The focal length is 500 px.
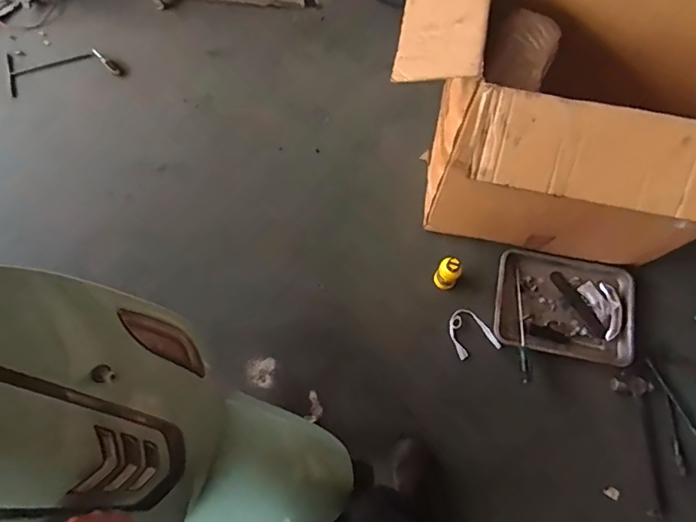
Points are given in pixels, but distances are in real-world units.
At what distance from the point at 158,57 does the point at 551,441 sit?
1.71 m

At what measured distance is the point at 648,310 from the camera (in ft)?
4.63

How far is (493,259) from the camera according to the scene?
1457 mm

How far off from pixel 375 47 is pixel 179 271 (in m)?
0.96

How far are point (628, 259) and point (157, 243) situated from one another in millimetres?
1330

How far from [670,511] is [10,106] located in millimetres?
2180

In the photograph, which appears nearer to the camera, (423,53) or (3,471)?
(3,471)

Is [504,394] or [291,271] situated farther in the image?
[291,271]

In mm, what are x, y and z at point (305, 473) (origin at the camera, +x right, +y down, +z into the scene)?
(-76, 378, 896)

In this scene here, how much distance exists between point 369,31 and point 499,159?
0.99 meters

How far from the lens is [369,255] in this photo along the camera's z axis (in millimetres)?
1546

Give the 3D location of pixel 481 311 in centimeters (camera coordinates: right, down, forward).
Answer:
(38.3, 14.4, 142.3)

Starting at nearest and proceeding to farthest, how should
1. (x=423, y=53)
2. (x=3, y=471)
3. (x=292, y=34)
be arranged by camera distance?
(x=3, y=471) < (x=423, y=53) < (x=292, y=34)

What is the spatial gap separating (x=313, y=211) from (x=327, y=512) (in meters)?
0.88

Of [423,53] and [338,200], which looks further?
[338,200]

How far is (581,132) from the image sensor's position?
830 millimetres

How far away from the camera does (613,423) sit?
1310 mm

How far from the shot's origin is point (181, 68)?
5.501 feet

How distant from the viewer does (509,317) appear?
1.39 m

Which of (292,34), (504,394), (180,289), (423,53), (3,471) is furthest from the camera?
(292,34)

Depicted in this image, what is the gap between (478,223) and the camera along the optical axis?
142.7 cm

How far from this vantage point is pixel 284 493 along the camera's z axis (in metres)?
0.88

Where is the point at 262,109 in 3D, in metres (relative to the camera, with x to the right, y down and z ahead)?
(-0.274, -0.487, 1.575)
